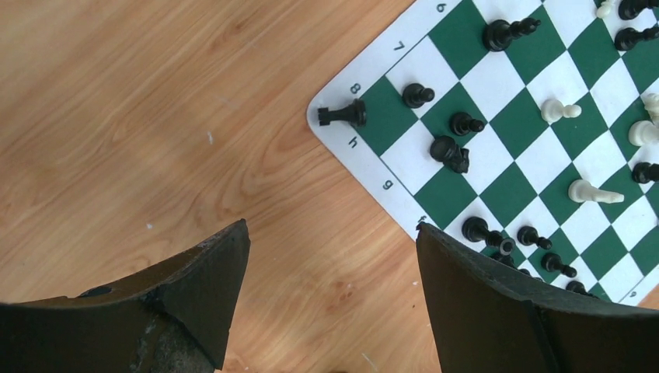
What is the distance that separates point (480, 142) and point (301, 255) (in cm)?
14.6

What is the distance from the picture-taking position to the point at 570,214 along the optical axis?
0.874 feet

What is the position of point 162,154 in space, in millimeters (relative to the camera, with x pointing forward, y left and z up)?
(192, 100, 20)

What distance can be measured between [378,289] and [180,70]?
0.191m

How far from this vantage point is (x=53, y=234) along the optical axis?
0.618ft

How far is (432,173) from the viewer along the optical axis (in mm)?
231

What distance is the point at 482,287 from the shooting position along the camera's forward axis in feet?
0.281

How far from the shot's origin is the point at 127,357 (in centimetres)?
6.2

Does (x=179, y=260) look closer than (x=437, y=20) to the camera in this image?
Yes

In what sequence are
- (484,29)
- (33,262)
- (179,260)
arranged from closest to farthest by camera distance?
(179,260) → (33,262) → (484,29)

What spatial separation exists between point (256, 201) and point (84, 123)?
0.102m

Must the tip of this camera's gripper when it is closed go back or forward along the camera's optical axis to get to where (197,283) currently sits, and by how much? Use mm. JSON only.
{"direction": "back", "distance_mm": 57}

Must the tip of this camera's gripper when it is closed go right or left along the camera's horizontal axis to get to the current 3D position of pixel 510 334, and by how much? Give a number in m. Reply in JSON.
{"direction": "right", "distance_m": 0.039}

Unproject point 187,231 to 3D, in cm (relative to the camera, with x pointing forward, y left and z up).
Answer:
(20.5, 9.0, -2.6)

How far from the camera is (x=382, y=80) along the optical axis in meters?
0.209

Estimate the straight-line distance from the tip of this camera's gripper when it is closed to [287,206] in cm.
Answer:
7.2

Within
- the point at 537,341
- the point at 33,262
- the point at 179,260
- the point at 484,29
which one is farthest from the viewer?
the point at 484,29

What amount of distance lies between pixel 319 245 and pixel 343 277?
31mm

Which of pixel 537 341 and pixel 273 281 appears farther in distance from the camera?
pixel 273 281

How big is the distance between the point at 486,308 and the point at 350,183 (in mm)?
145

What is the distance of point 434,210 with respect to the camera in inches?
9.37

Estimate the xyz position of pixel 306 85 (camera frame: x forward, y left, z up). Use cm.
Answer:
(20.1, 1.7, 6.3)

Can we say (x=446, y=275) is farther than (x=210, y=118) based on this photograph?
No

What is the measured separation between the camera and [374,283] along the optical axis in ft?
0.793

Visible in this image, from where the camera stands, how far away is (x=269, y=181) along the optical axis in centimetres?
20.9

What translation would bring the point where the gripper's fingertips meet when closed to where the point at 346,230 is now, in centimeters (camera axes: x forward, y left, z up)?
(7.8, -0.9, -1.0)

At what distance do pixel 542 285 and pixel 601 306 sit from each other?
0.020m
